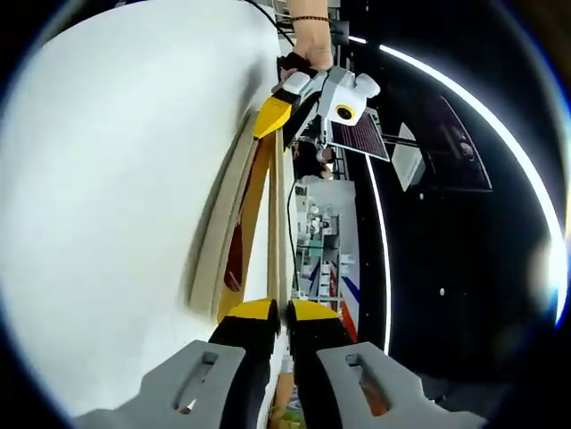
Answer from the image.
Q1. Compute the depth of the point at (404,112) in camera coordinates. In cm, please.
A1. about 295.2 cm

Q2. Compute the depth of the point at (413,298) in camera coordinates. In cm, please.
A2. about 241.5 cm

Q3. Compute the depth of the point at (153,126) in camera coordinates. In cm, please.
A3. about 7.1 cm

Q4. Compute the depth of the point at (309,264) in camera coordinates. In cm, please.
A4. about 497.0 cm

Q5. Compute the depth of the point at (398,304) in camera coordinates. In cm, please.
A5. about 283.9 cm

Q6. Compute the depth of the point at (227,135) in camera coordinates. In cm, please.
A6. about 16.1 cm

